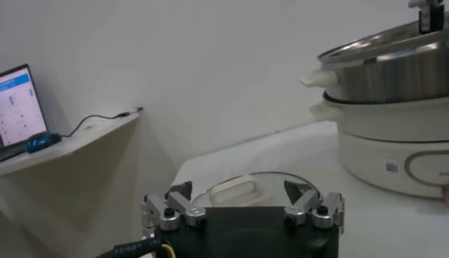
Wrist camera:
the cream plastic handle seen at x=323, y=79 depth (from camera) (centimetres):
35.6
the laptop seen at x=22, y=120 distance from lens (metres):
0.748
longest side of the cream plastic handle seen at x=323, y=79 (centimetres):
6.3
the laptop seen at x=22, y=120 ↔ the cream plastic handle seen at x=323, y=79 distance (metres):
0.910
